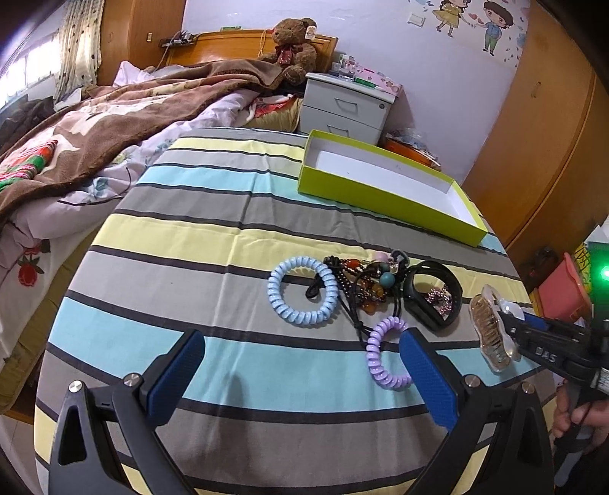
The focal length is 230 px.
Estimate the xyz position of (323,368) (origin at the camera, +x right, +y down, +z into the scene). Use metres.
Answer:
(0.015, 0.069, 0.142)

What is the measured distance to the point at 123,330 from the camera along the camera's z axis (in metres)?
0.124

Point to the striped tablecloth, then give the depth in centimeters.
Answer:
(228, 213), 21.5 centimeters

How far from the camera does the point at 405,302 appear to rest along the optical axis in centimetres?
18.8

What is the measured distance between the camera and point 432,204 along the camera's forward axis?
0.321 meters

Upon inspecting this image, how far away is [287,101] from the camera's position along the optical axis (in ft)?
2.923

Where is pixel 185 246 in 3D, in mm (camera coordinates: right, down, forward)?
(-98, -13, 180)

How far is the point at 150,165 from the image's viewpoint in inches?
15.48

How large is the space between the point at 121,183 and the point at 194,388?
44.1 cm

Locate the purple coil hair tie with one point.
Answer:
(385, 354)

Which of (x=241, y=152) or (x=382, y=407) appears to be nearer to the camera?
(x=382, y=407)

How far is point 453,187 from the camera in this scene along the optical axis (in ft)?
1.137

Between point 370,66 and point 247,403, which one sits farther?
point 370,66

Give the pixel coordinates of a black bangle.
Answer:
[434, 297]

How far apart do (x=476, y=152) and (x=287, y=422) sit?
162.8 cm

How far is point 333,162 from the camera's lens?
32.7cm

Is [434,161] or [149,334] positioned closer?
[149,334]

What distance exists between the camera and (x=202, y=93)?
646 millimetres

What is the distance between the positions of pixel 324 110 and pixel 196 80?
2.017 feet

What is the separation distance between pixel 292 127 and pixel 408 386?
42.94 inches

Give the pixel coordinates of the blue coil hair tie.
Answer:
(302,291)
